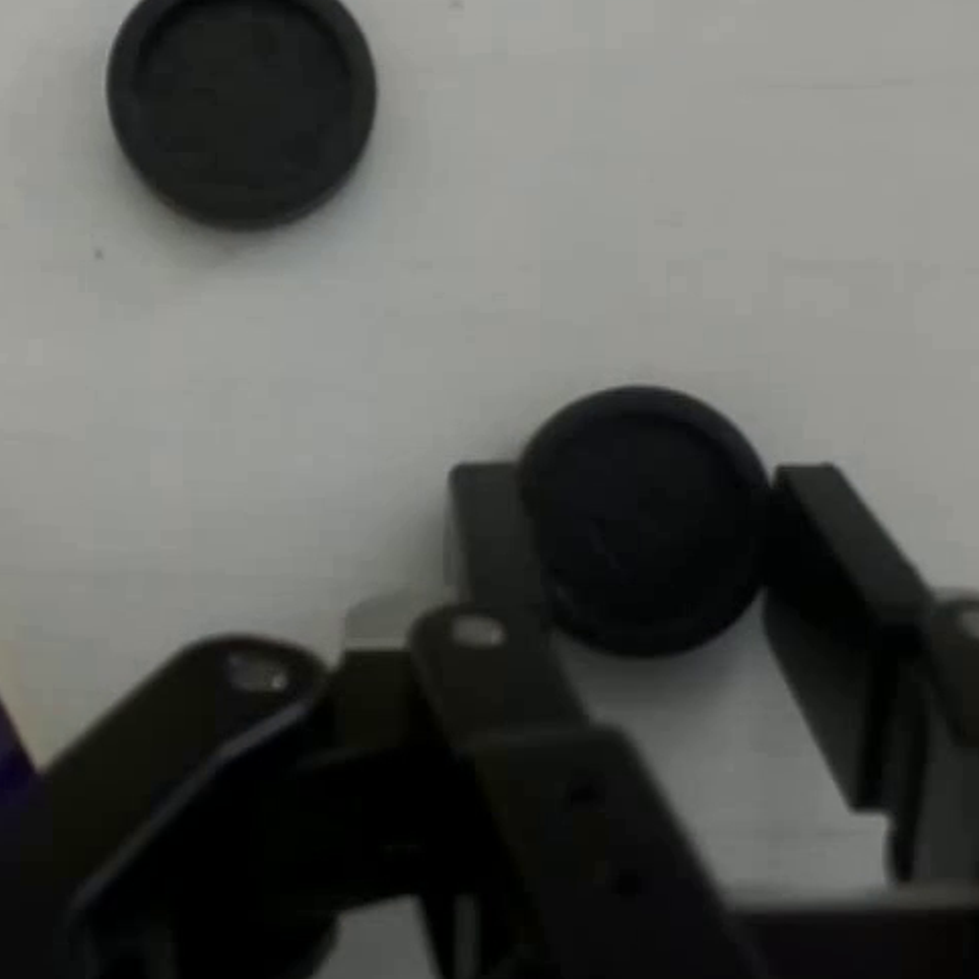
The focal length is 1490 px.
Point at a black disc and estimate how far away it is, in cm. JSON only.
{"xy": [238, 66], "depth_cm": 17.4}
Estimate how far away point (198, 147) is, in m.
0.17
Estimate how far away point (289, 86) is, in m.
0.17
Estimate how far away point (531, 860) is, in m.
0.09
